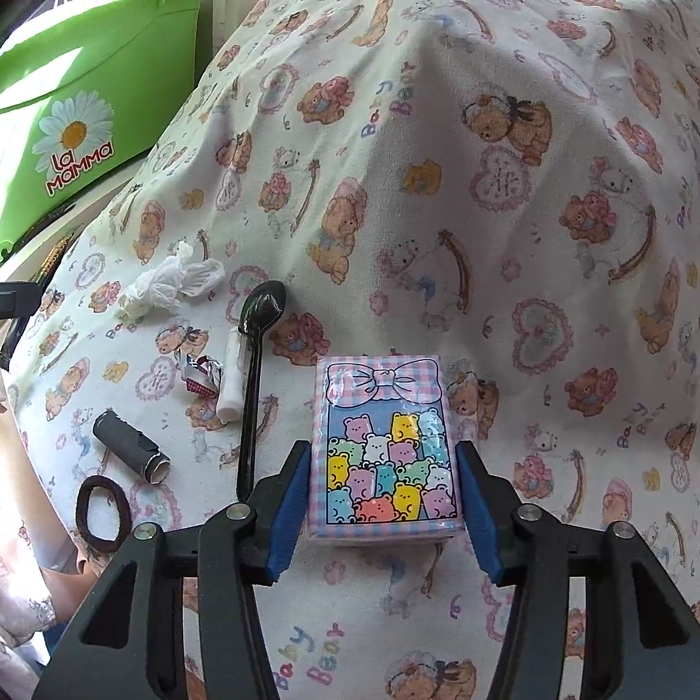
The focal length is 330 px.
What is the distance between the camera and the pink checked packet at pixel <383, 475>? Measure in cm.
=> About 10.6 centimeters
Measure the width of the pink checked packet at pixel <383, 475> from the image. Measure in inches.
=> About 1.9 inches
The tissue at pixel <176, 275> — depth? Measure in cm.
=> About 16.5 centimeters
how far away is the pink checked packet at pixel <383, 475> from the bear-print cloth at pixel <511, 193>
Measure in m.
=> About 0.123 meters
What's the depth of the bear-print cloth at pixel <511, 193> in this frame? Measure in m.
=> About 0.119 meters
